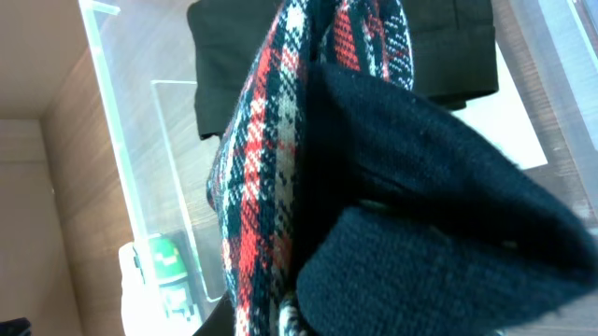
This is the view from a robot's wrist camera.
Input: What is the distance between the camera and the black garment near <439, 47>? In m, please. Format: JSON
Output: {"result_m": 0.170}
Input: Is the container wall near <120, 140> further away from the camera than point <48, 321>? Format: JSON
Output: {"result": false}
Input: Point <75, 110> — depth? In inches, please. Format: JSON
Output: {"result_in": 24.5}
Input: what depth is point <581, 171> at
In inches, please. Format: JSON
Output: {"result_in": 6.9}
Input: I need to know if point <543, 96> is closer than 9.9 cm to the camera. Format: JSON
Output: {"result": false}
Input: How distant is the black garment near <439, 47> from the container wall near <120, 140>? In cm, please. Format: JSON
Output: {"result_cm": 22.4}
